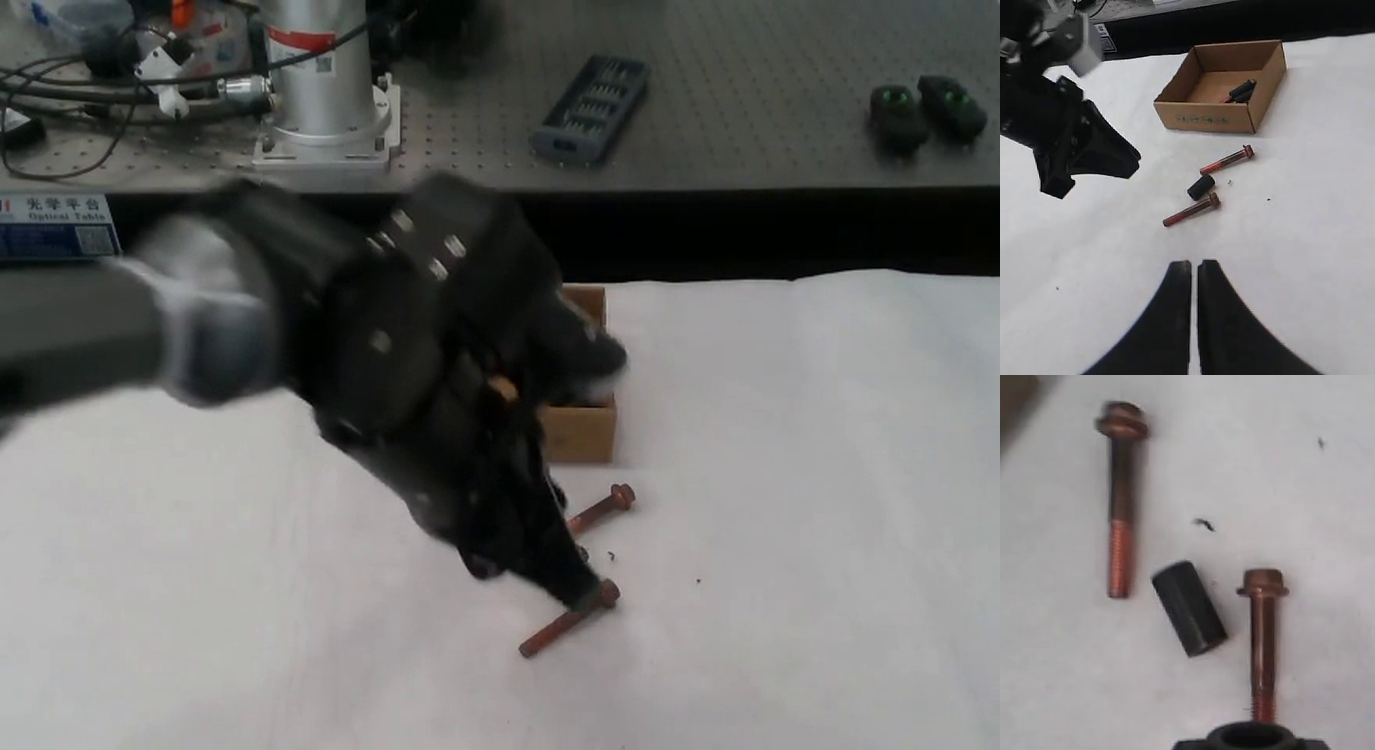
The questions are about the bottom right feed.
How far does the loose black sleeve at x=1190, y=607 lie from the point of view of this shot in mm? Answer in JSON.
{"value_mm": 210}
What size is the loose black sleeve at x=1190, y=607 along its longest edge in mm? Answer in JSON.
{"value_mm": 34}
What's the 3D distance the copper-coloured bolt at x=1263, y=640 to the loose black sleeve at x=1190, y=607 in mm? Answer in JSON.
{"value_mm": 29}
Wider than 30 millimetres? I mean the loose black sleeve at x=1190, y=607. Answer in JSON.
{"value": false}
